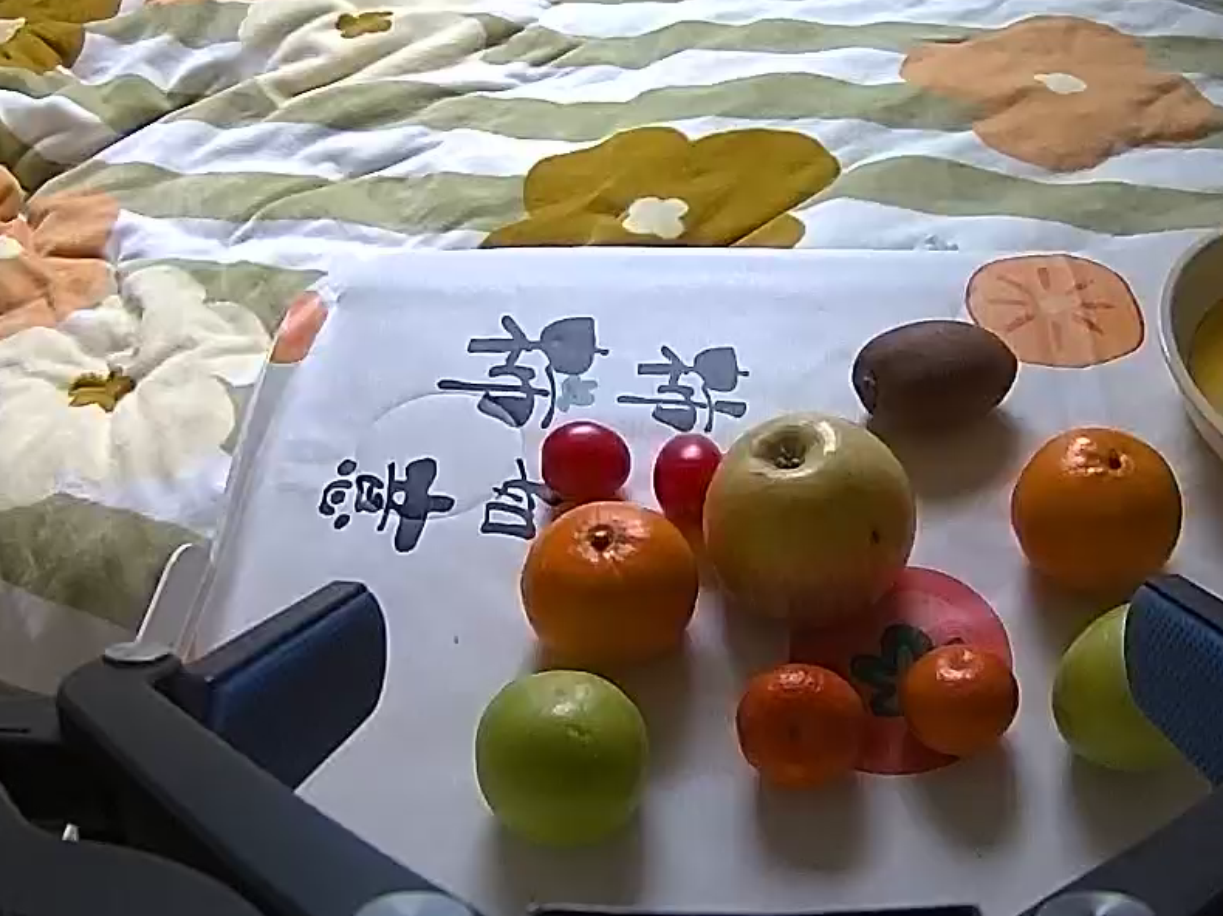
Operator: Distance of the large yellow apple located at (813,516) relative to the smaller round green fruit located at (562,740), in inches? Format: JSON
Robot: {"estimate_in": 4.2}
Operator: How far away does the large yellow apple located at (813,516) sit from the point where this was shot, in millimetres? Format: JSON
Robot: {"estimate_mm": 367}
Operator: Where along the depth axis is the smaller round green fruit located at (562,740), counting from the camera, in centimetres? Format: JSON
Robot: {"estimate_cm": 31.8}
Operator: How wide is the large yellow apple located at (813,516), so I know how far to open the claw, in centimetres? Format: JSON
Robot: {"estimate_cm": 7.0}
